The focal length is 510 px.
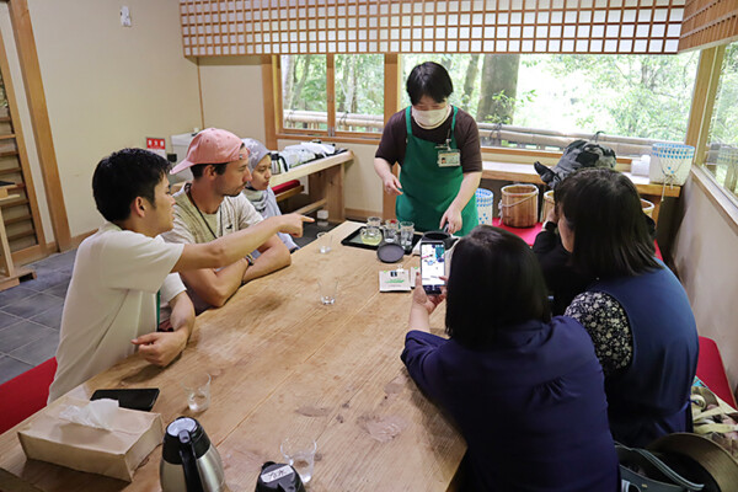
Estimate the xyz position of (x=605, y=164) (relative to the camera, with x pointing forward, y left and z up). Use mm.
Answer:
(2875, -1330, 460)

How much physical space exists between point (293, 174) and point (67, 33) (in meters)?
2.16

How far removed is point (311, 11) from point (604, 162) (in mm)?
3038

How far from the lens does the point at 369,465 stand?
1058mm

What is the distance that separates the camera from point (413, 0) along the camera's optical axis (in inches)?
167

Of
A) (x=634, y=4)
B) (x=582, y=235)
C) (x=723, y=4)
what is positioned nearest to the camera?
(x=582, y=235)

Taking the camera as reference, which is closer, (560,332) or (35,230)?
(560,332)

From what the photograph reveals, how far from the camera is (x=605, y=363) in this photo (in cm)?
129

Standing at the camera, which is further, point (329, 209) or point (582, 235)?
point (329, 209)

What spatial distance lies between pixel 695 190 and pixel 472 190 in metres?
1.69

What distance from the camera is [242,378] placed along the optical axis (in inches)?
52.9

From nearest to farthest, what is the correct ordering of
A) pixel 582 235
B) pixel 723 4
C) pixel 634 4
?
1. pixel 582 235
2. pixel 723 4
3. pixel 634 4

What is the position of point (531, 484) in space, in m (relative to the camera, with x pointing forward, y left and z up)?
(1.06, -0.34, -0.49)

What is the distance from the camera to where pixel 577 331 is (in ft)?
3.67

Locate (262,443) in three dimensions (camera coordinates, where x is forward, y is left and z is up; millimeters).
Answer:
(1113, 231, -429)

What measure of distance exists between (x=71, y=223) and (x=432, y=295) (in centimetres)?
399

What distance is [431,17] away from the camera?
14.0 feet

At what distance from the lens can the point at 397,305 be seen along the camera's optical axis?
1.75 metres

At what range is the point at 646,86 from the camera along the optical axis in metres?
3.95

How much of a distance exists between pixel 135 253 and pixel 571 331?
3.66 ft

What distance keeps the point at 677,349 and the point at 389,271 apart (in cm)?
103

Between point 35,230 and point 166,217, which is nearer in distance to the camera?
point 166,217

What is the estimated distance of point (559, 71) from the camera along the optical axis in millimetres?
4164
